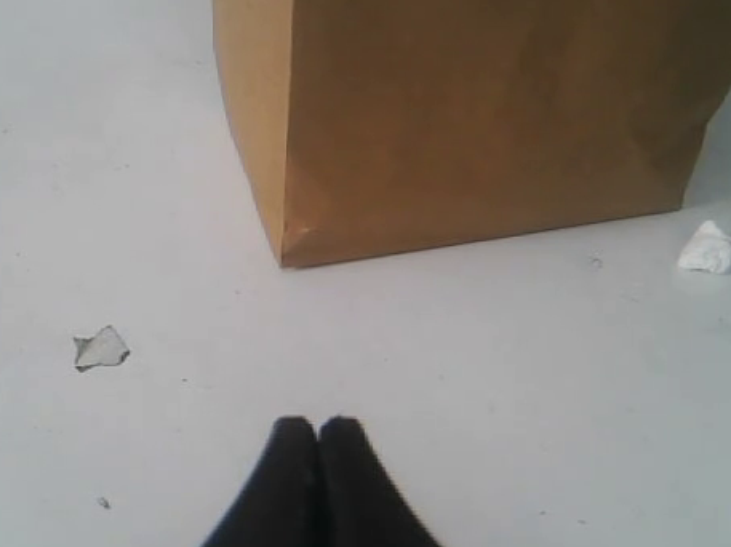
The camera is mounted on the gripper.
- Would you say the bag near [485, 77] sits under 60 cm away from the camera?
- Yes
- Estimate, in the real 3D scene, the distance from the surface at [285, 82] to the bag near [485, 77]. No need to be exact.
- 8 cm
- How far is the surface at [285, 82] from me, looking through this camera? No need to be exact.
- 29 cm
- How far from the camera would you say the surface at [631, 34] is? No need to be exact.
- 32 cm
